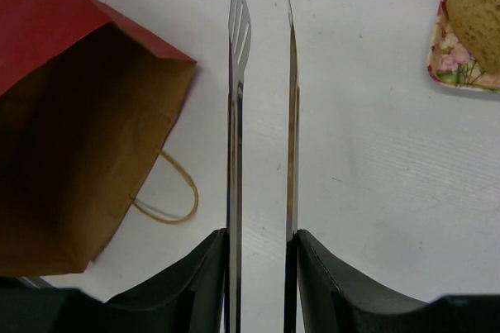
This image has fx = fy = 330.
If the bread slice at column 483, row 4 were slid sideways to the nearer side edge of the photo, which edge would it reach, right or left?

Right

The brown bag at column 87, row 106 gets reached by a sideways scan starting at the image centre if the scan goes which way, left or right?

Left

